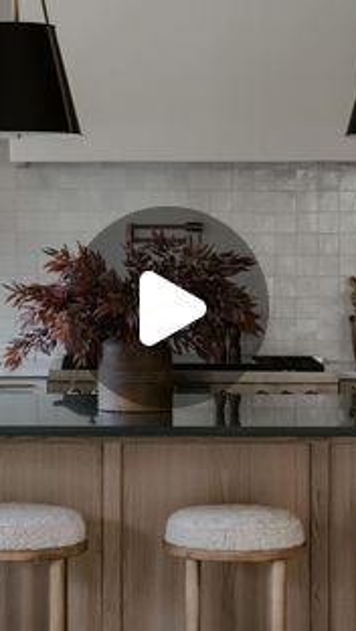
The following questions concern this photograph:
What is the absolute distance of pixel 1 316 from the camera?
6.24 metres

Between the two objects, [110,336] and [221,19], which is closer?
[110,336]

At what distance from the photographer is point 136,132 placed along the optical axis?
5.86m

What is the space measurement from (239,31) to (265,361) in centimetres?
129

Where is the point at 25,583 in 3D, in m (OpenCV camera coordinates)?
(-0.43, 0.75, 4.21)

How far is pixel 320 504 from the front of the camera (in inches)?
167

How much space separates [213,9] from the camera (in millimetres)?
5843

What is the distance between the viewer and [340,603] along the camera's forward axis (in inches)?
167

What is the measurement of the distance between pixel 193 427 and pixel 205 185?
253 centimetres

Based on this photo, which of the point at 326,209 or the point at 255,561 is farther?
the point at 326,209

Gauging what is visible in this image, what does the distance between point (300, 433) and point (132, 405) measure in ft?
1.64

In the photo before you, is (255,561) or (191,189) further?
(191,189)

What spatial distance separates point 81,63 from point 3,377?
4.09 ft

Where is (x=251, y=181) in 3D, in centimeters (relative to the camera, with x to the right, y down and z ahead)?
(31, -56, 627)

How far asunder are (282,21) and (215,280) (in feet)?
6.91

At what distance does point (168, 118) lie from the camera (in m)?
5.86

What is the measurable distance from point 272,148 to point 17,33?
223 cm

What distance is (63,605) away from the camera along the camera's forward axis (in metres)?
3.92

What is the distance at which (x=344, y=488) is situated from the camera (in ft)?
13.9

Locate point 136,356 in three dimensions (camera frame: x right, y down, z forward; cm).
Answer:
(-11, 11, 411)

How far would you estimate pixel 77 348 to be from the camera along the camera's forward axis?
13.3 ft
